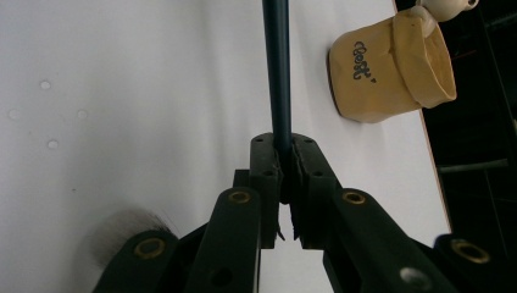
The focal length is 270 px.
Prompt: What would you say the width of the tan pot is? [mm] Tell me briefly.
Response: I'd estimate 100 millimetres.

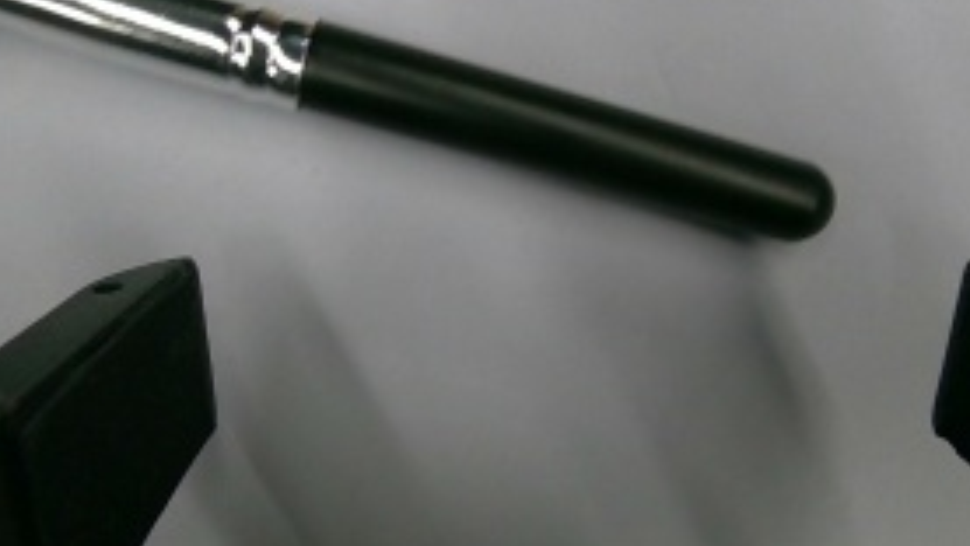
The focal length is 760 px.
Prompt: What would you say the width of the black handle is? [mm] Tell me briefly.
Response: I'd estimate 10 millimetres.

